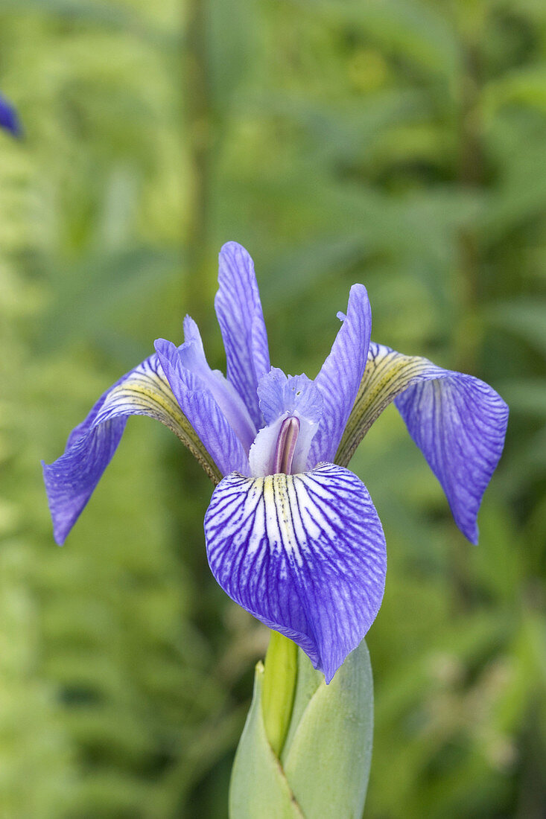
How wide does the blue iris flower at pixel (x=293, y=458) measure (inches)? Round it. 3 inches
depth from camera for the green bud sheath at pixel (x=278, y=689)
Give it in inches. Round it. 9 inches
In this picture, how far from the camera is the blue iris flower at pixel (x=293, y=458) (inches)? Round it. 9 inches
